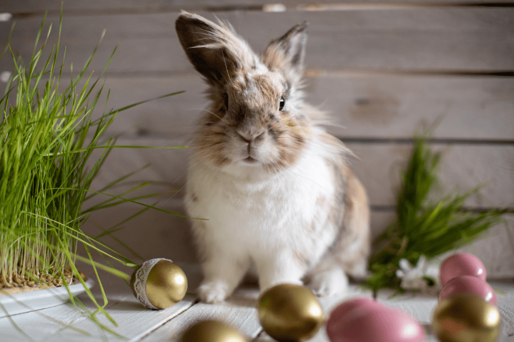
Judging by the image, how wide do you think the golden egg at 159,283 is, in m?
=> 0.046 m.
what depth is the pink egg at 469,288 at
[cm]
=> 38.2 cm.
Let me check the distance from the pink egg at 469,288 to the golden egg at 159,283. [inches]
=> 10.8 in.
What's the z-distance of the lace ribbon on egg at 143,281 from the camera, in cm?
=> 40.8 cm.
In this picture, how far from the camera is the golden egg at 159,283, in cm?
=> 40.7 cm.
